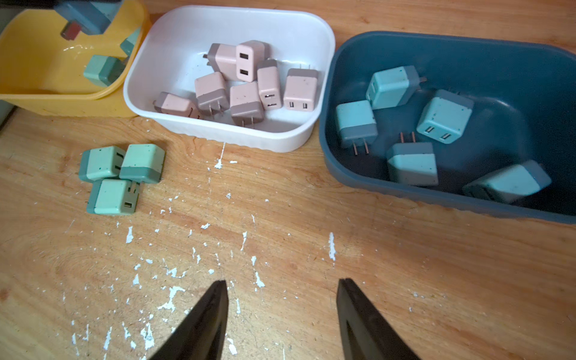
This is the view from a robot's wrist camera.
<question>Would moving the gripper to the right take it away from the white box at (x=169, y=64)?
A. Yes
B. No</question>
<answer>A</answer>
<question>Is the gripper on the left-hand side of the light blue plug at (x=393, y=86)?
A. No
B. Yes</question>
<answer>B</answer>
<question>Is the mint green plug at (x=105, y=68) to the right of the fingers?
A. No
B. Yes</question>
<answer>A</answer>
